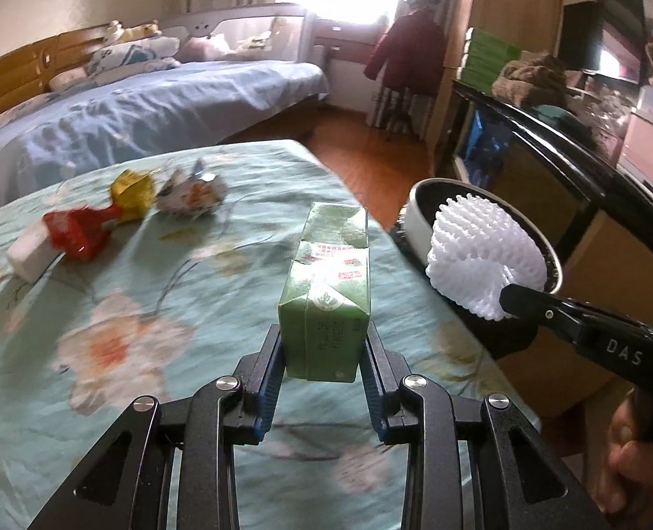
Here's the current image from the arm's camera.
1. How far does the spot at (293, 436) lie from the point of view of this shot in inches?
5.2 inches
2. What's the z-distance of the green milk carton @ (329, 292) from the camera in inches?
3.9 inches
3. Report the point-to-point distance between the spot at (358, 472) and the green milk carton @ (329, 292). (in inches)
4.2 inches
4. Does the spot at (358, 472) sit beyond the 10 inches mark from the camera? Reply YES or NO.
NO
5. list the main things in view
gripper, green box, crumpled wrappers, small white block, table with floral cloth, bin, white foam netting, bed, cabinet
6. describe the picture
A black two-jaw gripper is at a small green box over a floral-covered table with crumpled wrappers on it, with a bin to the right and a bed in the background.
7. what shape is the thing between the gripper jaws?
It's a tall rectangular box.
